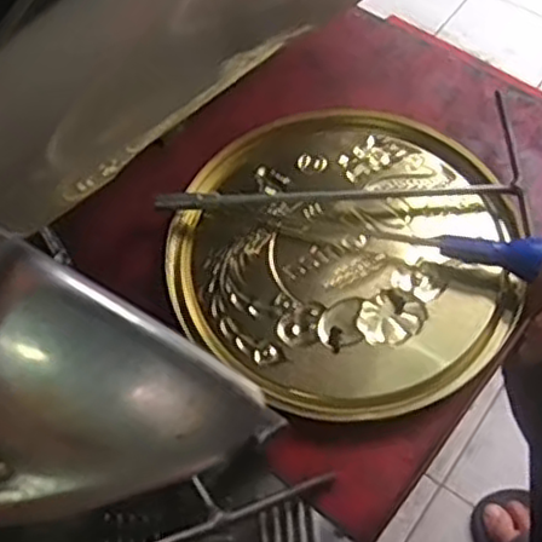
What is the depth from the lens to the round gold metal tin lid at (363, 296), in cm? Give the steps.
Edges: (168, 230), (529, 230)
Actual span across the line of sight ≈ 26.8 cm
Span in the image = 529 − 168 = 361 px
Focal length ≈ 800 px
Depth = focal length × actual span ÷ span in the image = 800 × 26.8 ÷ 361 = 59.4 cm
